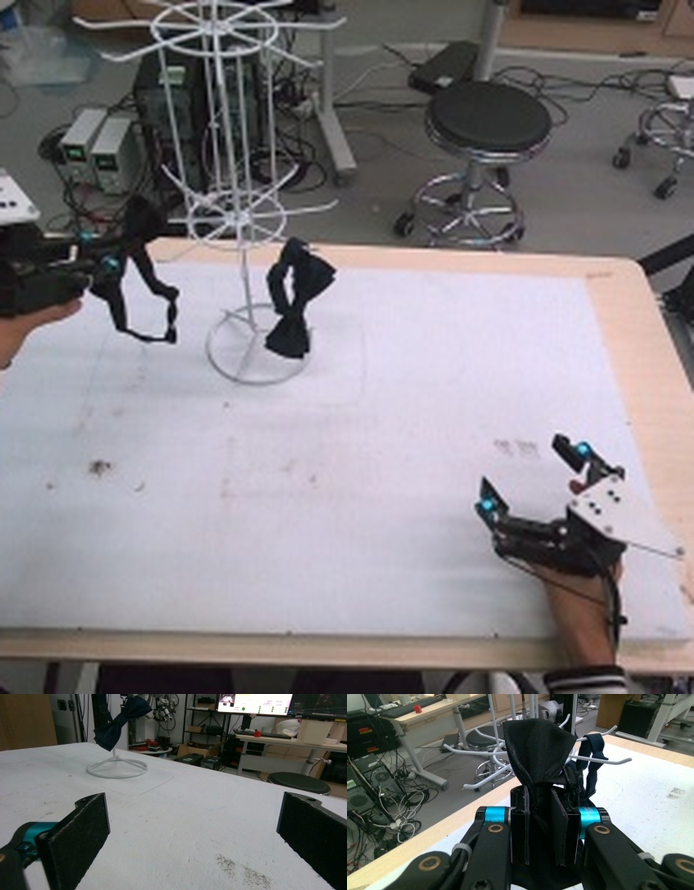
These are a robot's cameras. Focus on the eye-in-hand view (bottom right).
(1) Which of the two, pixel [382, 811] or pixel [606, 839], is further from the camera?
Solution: pixel [382, 811]
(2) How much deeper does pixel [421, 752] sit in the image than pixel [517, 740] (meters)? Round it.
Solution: about 2.1 m
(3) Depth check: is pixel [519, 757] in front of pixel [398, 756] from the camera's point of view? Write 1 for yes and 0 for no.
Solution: 1
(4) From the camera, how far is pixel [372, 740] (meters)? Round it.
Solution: about 2.1 m
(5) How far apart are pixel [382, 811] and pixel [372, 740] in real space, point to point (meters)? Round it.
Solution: about 1.4 m
